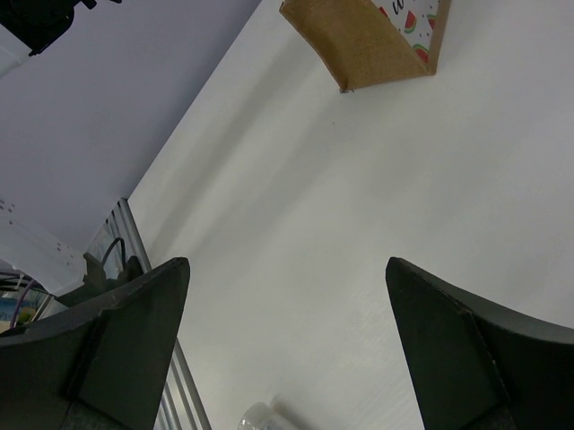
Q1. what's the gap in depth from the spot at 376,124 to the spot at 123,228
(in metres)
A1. around 0.361 metres

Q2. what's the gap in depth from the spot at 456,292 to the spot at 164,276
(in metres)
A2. around 0.021 metres

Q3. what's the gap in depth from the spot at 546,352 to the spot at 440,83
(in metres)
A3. around 0.364 metres

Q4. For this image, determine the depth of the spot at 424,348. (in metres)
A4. around 0.108 metres

